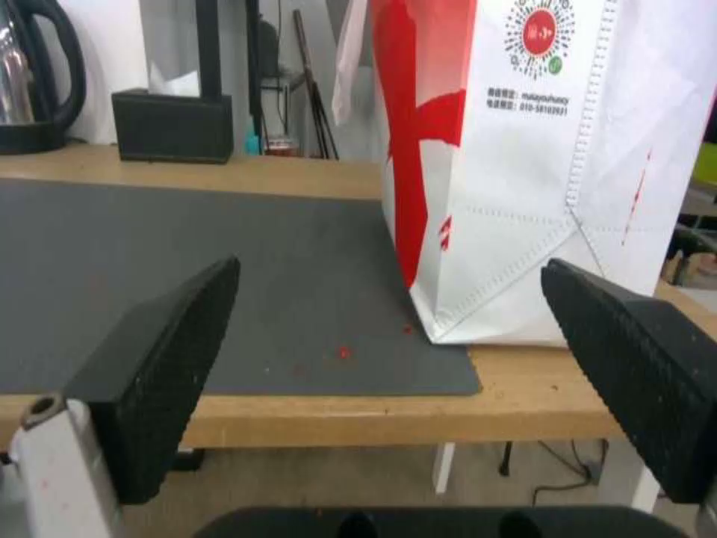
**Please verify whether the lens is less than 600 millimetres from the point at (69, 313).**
Yes

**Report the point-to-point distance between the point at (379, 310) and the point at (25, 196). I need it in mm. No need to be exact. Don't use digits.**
Five hundred twenty-three millimetres

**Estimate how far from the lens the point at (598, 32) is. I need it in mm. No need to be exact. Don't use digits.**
Two hundred forty-four millimetres

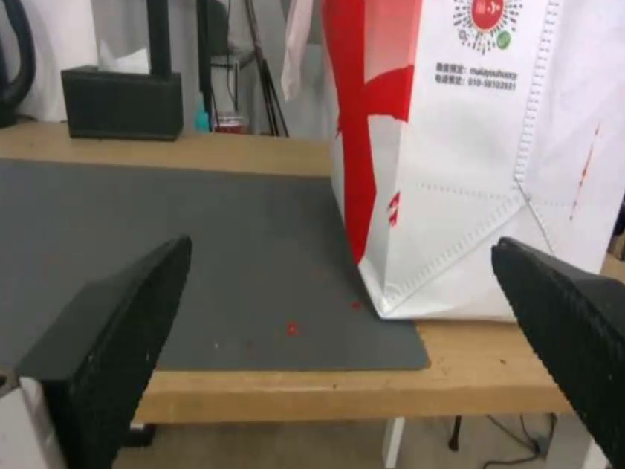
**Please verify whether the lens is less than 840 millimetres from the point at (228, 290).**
Yes

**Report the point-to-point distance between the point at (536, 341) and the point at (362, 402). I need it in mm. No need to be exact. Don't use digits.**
One hundred seventy-seven millimetres

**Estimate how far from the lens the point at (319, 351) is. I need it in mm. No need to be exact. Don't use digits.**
Two hundred eighty-four millimetres

